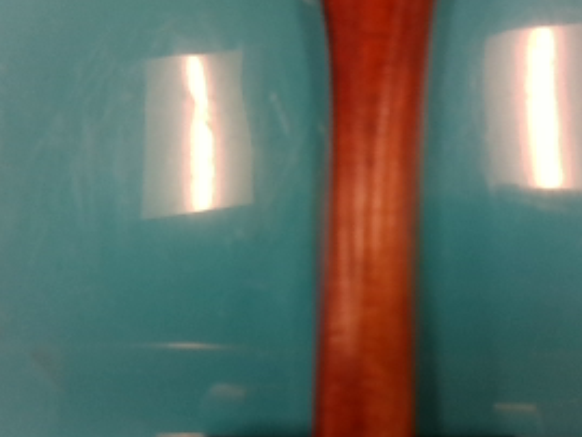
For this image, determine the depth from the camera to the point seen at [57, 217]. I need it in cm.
7.4 cm
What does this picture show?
A blurry close-up shows a reddish-brown, wooden-looking bar running up and down in front of a shiny teal surface with bright light reflections.
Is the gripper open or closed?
It can't be told, as no gripper fingers can be clearly made out.
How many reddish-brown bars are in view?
There is one.
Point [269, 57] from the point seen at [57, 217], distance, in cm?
2.9 cm
